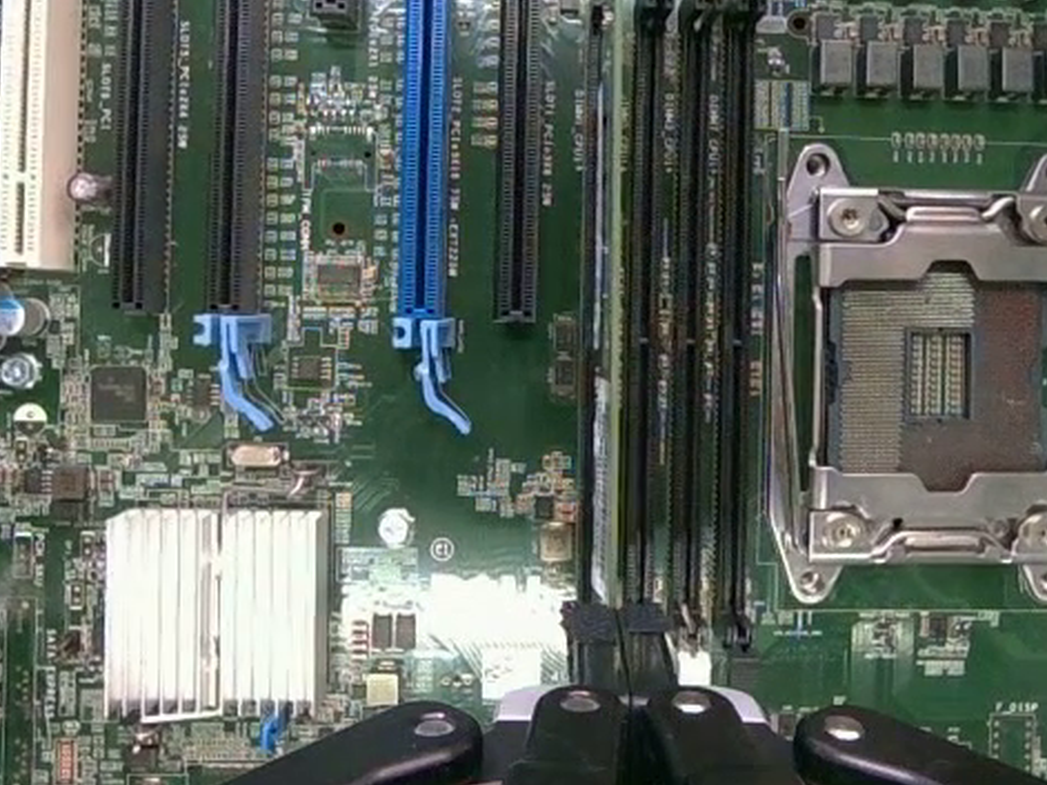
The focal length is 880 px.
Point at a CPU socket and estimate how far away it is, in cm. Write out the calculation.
Location: (943, 396)
Edge pixels: (949, 192), (949, 561)
Size in the image = 561 - 192 = 369 px
True size ≈ 8.3 cm
Distance = focal length · true size / size in the image = 880 · 8.3 / 369 = 19.8 cm
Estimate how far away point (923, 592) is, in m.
0.199
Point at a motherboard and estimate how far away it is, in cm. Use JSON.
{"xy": [465, 201], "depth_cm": 19.6}
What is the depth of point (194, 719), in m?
0.192
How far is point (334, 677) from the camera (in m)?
0.193
